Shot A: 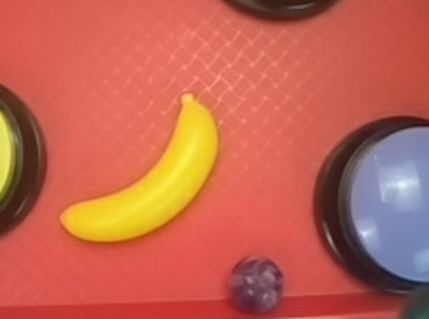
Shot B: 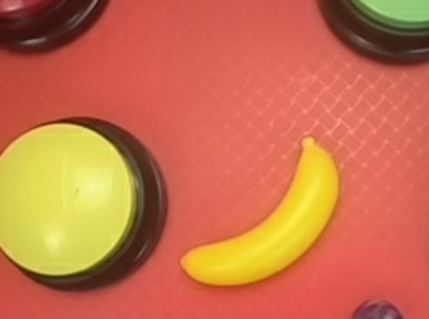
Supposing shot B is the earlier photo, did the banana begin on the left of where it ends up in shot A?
No.
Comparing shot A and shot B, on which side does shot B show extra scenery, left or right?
Left.
